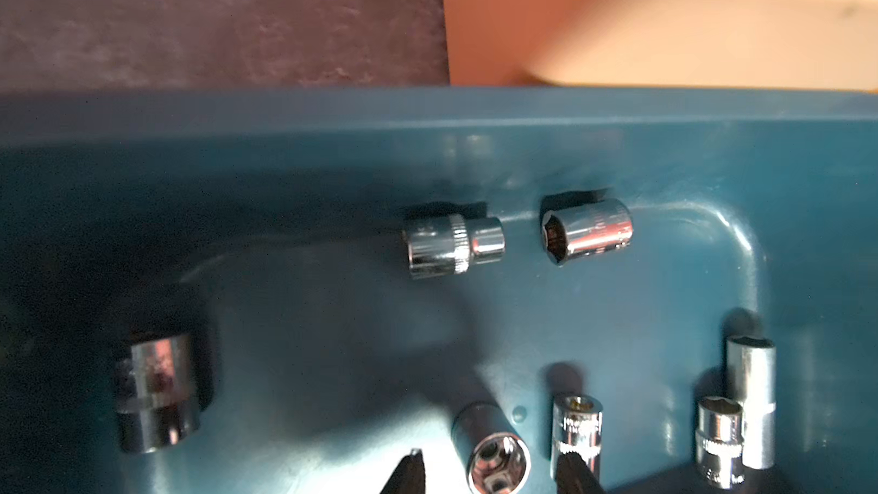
(1) in gripper frame, up/down to the shallow dark teal tub at pixel 318,385 (centimetres)?
Solution: 0.7cm up
(2) How far should the hand move laterally to line up with the shallow dark teal tub at pixel 318,385?
1) 5.2cm right
2) 5.2cm left
Solution: 2)
(3) How far forward must the end effector still travel before its fingertips draw even with the shallow dark teal tub at pixel 318,385?
1) 4.0cm
2) 2.1cm
3) 0.6cm
4) 1.1cm
Solution: 2)
